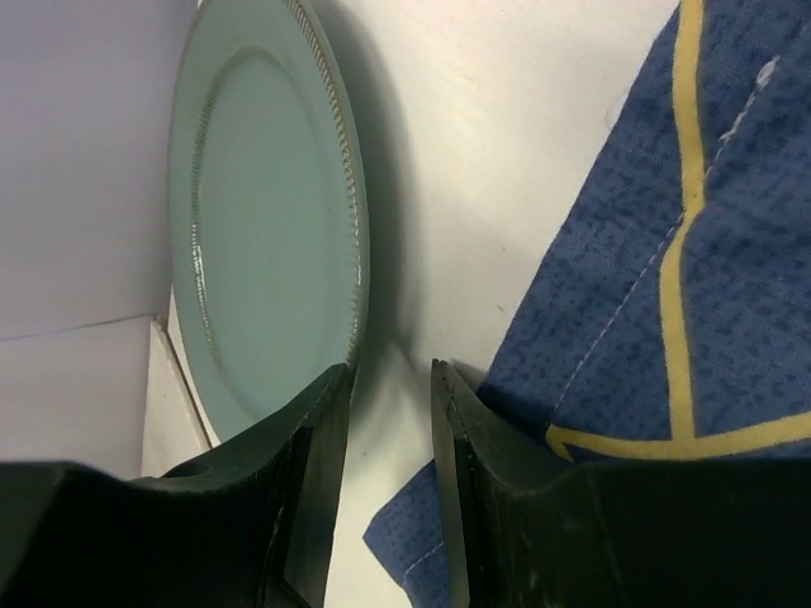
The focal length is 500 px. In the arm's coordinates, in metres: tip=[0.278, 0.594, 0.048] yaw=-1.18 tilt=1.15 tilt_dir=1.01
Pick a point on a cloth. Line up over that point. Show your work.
Cloth: at (657, 342)
Where the gripper would land: (413, 369)
Error right in the picture ≈ 0.077 m
Error up in the picture ≈ 0.014 m
Picture right, in the arm's axes = (cos(yaw), sin(yaw)) = (cos(-1.18), sin(-1.18)) = (0.381, -0.925)
Picture up, in the arm's axes = (-sin(yaw), cos(yaw)) = (0.925, 0.381)
Move = error right · picture right + error up · picture up = 0.077 · (0.381, -0.925) + 0.014 · (0.925, 0.381) = (0.042, -0.066) m
Target = tip + move = (0.278, 0.594) + (0.042, -0.066) = (0.320, 0.528) m
Distance to move = √(0.042² + (-0.066)²) = 0.078 m
Lined up to begin with (within 0.02 m)? 0.078 ≥ 0.02, so no
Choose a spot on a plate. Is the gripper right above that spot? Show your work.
Plate: at (269, 221)
Where the gripper would land: (413, 369)
Error right in the picture ≈ -0.086 m
Error up in the picture ≈ 0.055 m
Picture right, in the arm's axes = (cos(yaw), sin(yaw)) = (cos(-1.18), sin(-1.18)) = (0.381, -0.925)
Picture up, in the arm's axes = (-sin(yaw), cos(yaw)) = (0.925, 0.381)
Move = error right · picture right + error up · picture up = -0.086 · (0.381, -0.925) + 0.055 · (0.925, 0.381) = (0.018, 0.101) m
Target = tip + move = (0.278, 0.594) + (0.018, 0.101) = (0.296, 0.695) m
Distance to move = √(0.018² + 0.101²) = 0.103 m
Lined up (within 0.02 m)? 0.103 ≥ 0.02, so no
